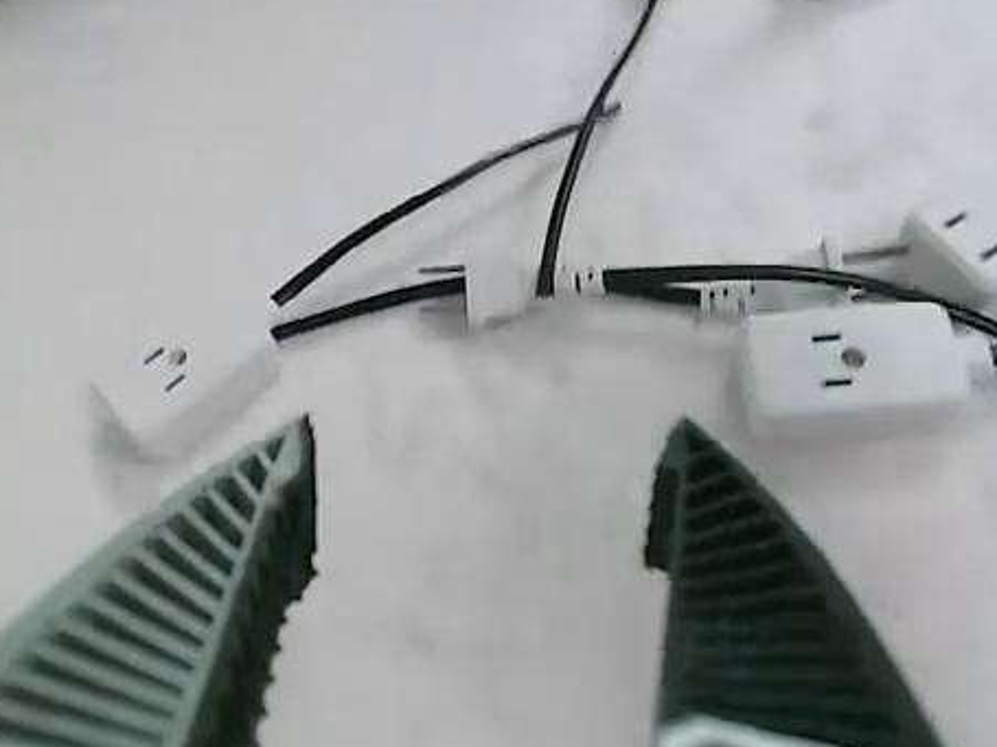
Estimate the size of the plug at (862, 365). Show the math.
True span ≈ 5.9 cm
Opposite edges: (742, 380), (990, 351)
Apparent span = sqrt((990 - 742)^2 + (380 - 351)^2) = 250 px
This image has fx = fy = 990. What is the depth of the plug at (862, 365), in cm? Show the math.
Depth = focal length * true span / apparent span = 990 * 5.9 / 250 = 23.4 cm
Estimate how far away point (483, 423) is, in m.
0.28
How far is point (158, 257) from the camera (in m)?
0.34
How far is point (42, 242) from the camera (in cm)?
35.1
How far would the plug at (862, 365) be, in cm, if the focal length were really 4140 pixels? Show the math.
Depth = focal length * true span / apparent span = 4140 * 5.9 / 250 = 97.7 cm
